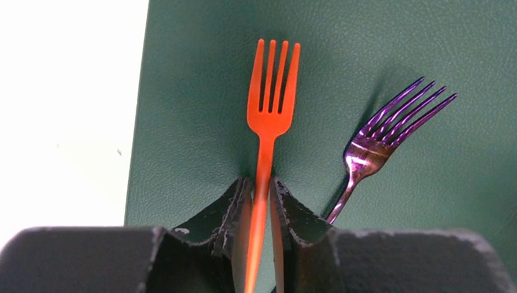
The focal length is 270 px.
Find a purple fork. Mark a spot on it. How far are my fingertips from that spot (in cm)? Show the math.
Where the fingertips would meet: pixel (259, 182), depth ~ 14.9 cm
Purple fork: pixel (379, 137), depth ~ 13.8 cm
Ahead = object depth - fingertip depth = 13.8 - 14.9 = -1.1 cm
Right of the fingertips ~ 6.3 cm
Down from the fingertips ~ -2.5 cm
Straight-line distance = sqrt(ahead**2 + right**2 + down**2) = sqrt((-1.1)**2 + 6.3**2 + (-2.5)**2) = 6.9 cm
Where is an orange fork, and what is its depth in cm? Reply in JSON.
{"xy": [268, 122], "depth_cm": 13.6}
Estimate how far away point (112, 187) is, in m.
0.17
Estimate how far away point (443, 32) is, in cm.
11.9
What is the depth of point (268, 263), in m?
0.18
